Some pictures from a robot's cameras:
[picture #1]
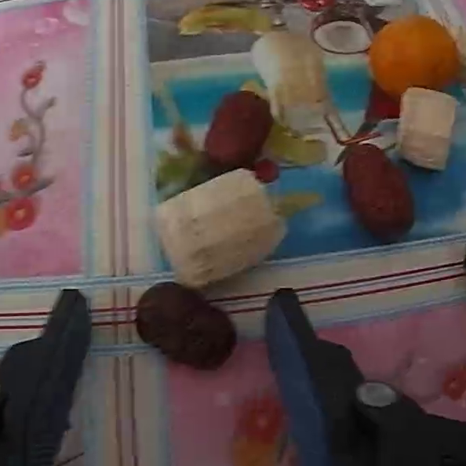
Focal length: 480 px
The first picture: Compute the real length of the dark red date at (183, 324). 1.1 inches
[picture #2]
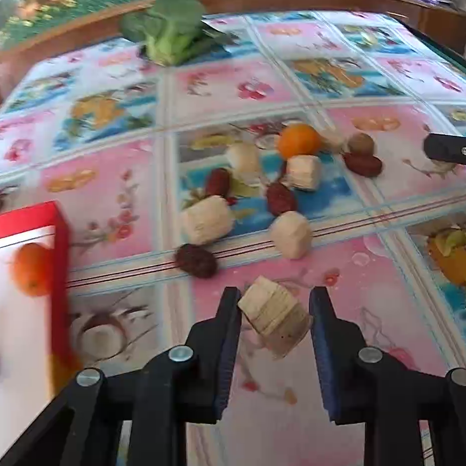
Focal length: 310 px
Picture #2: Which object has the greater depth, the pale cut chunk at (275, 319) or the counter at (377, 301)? the counter
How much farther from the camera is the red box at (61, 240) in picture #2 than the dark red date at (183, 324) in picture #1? 2.3 inches
